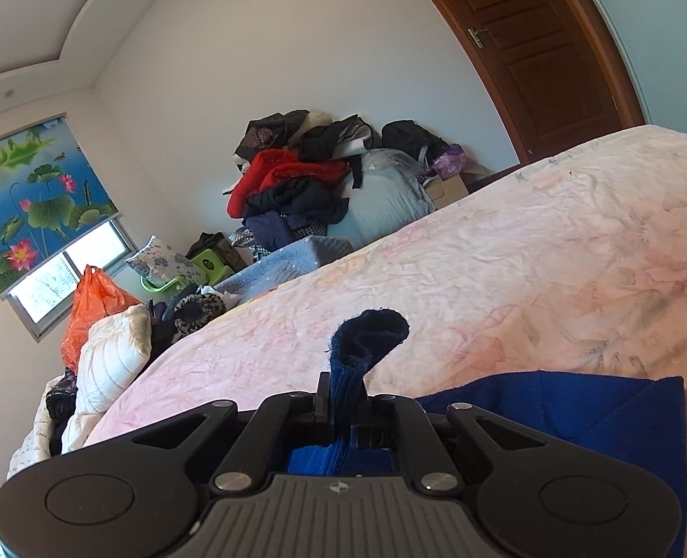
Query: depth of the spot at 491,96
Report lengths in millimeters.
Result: 1822 mm.
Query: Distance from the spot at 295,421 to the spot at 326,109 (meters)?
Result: 2.335 m.
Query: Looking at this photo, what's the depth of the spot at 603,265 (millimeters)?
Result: 249 mm.
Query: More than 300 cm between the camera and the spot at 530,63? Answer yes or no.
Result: No.
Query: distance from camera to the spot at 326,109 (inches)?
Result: 83.4 in.
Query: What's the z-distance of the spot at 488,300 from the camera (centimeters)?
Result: 31.7 cm.
